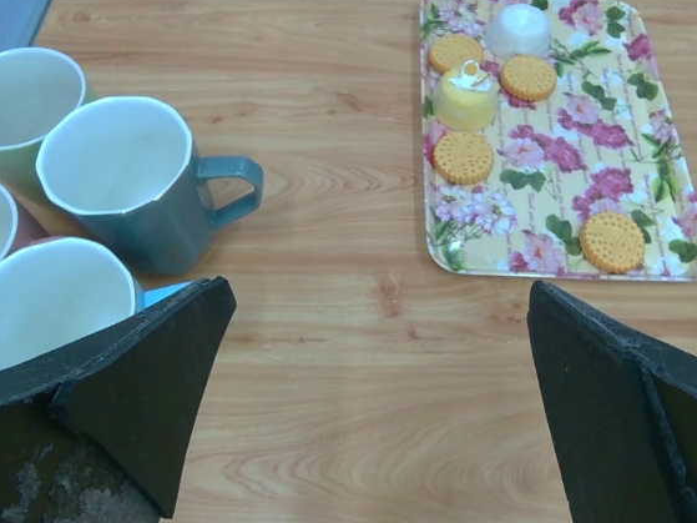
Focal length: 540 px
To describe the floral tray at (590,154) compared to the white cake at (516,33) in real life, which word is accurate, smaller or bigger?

Bigger

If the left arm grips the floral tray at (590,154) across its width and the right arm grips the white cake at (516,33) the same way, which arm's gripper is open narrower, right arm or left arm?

Right arm

